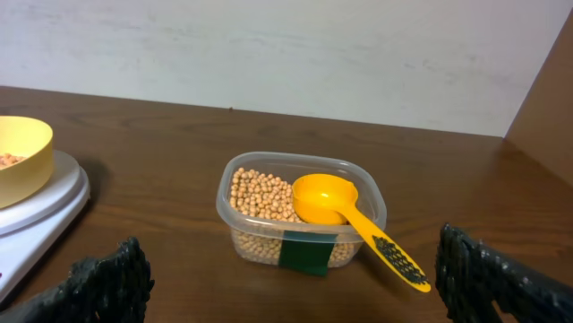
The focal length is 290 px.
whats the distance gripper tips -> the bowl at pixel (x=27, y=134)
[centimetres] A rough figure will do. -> 35 cm
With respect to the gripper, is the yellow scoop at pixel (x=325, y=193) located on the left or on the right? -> right
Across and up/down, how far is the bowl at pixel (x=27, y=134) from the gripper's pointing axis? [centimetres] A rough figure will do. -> left 27 cm / down 3 cm
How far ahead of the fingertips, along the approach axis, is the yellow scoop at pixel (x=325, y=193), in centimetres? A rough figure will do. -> 18 cm
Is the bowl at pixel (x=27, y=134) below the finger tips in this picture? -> no
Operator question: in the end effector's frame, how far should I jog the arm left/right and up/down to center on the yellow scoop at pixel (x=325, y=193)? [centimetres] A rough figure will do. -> right 4 cm / down 8 cm
